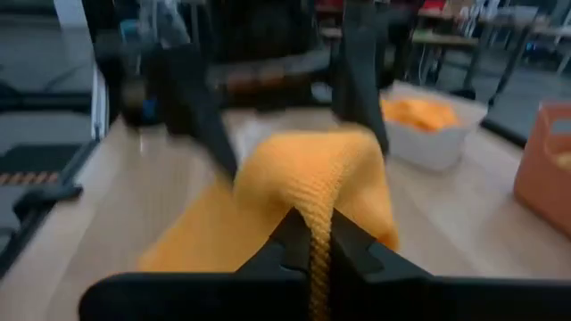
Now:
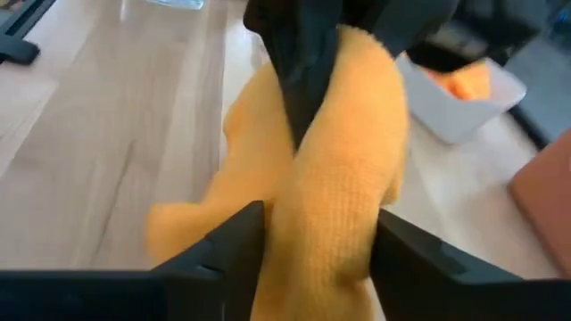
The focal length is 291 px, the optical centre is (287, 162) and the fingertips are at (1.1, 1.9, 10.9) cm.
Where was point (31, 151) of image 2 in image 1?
[79, 261]
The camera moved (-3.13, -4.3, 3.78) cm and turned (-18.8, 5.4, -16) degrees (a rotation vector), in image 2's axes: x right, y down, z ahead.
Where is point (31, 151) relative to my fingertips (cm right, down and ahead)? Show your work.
Same point in image 1: (79, 261)
Lens distortion: small
Without the rotation = (79, 261) rotated by (18.8, -5.4, 16) degrees = (33, 100)
Parallax in y = 100 - 151 = -51 px
Pixels from centre = 100 - 162 = -62 px
Depth = (focal length * move down - pixels from centre * move ahead) / parallax = (291 * (-4.3) - (-62) * 3.78) / (-51) = (-1251.3 - (-234.36)) / (-51) = -1016.94 / (-51) = 19.9 cm
Right of the camera: about -17.7 cm
Down from the camera: about -0.8 cm
From the fingertips = (right, down, depth) - fingertips = (-17.7, -0.8, 19.9) - (1.1, 1.9, 10.9) = (-18.8, -2.7, 9.0) cm
Is that point where the fingertips would close? no
